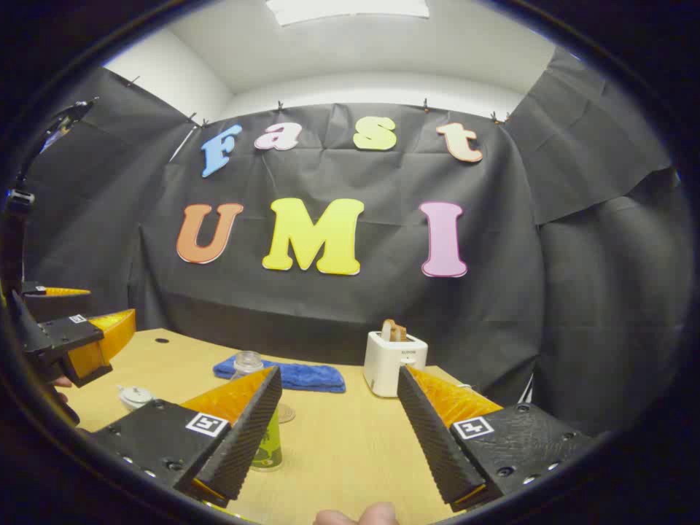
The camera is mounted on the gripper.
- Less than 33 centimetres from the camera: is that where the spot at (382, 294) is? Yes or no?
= No
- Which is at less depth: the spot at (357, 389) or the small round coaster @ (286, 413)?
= small round coaster @ (286, 413)
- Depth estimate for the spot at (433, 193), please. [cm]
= 85.3
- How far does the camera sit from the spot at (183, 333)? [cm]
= 77.5
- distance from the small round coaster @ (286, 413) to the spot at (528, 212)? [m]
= 1.132
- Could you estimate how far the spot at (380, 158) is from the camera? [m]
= 0.943
